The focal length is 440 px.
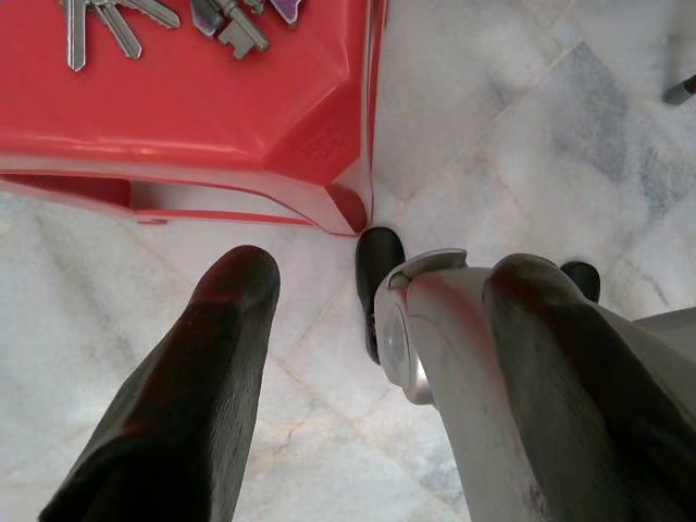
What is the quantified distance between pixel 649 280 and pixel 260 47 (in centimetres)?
67.5

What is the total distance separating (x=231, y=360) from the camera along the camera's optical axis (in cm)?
6.5

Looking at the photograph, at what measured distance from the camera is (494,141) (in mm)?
616

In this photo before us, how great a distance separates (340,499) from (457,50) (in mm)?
666

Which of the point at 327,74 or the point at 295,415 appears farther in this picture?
the point at 295,415

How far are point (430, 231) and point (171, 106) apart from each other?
1.594ft

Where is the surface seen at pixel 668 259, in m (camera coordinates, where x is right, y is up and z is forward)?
(0.458, 0.005, 0.639)

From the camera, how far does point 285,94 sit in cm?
17.8

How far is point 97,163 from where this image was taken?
0.607 feet

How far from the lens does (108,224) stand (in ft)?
2.005

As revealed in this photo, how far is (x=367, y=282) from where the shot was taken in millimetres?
593

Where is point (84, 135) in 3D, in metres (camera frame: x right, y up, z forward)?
(-0.109, 0.052, 0.178)

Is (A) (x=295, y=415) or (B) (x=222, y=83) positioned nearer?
(B) (x=222, y=83)

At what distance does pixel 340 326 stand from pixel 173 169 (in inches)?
18.39

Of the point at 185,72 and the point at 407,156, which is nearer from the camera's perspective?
the point at 185,72

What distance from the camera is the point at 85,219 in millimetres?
609

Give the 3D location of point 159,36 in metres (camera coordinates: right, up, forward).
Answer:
(-0.076, 0.089, 0.172)

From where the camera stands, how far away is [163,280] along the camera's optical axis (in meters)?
0.621

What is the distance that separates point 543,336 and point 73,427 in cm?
75.7

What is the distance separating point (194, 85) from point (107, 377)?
59.6cm

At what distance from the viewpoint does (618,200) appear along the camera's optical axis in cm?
62.9
